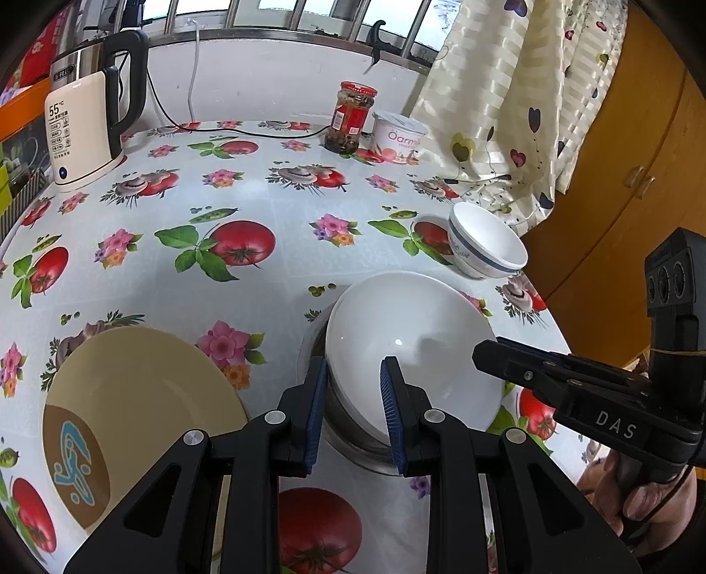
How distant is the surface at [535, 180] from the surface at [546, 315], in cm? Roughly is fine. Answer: Somewhere around 42 centimetres.
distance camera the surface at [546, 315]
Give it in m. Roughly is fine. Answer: 0.31 metres, roughly.
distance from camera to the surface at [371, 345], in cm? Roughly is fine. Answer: Close to 16 centimetres.
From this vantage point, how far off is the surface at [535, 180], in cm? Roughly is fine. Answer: Maybe 52 centimetres.
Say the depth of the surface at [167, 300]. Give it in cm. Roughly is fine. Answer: Looks like 19 centimetres.
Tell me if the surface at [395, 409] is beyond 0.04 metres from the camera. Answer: yep
